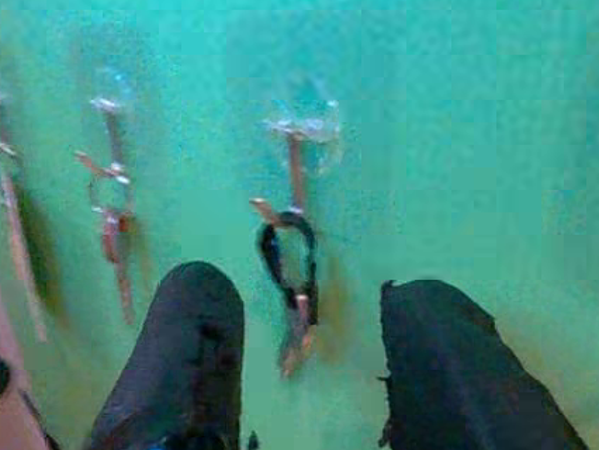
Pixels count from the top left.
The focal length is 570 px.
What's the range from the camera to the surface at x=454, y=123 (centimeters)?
The camera is 11.1 cm from the surface at x=454, y=123.
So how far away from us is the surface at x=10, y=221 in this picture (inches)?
The surface at x=10, y=221 sits about 10.5 in away.
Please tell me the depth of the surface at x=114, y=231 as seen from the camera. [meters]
0.208 m.
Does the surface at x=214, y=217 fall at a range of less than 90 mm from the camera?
No.
